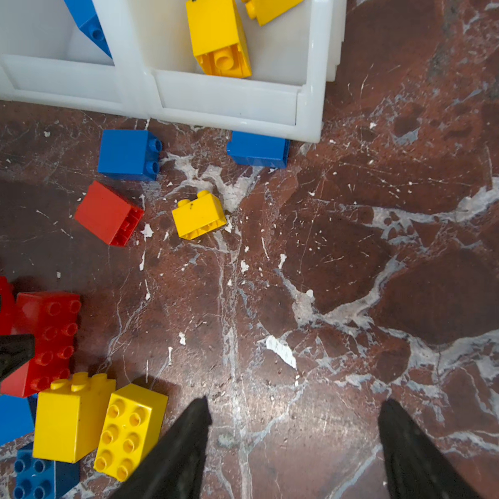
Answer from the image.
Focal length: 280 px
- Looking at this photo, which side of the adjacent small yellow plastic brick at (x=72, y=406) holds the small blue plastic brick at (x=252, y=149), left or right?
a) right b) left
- a
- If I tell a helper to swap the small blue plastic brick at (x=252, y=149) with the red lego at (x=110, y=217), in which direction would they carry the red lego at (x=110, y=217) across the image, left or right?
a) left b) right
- b
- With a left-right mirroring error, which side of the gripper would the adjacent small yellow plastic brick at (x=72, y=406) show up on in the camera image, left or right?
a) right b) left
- a
